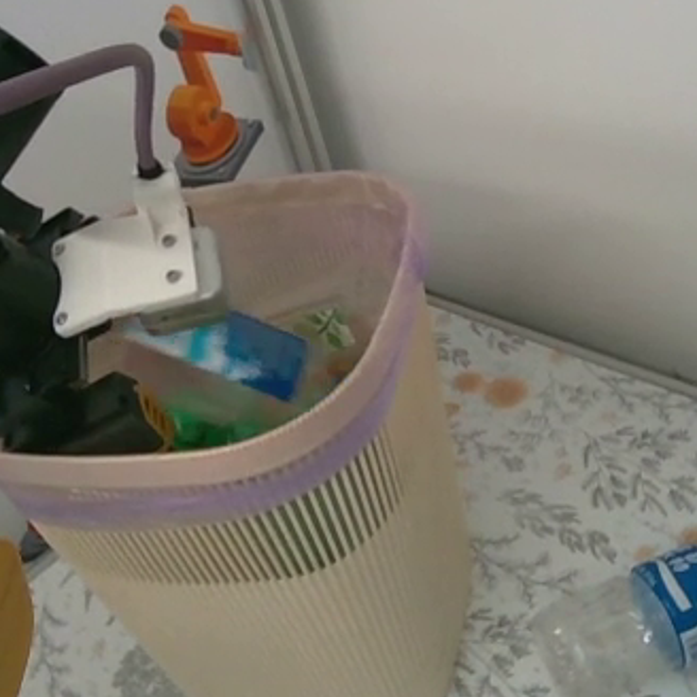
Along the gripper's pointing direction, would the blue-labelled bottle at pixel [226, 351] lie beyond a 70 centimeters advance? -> No
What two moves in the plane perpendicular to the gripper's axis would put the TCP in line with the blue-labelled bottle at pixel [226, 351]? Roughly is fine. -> Left: 7 centimeters, then down: 15 centimeters
